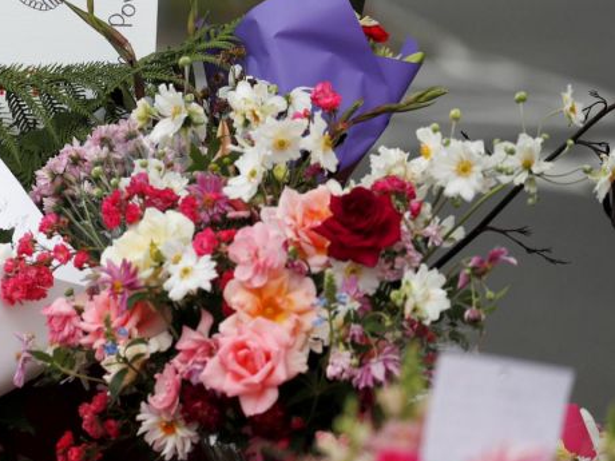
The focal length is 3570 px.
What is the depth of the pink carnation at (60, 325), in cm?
424.6
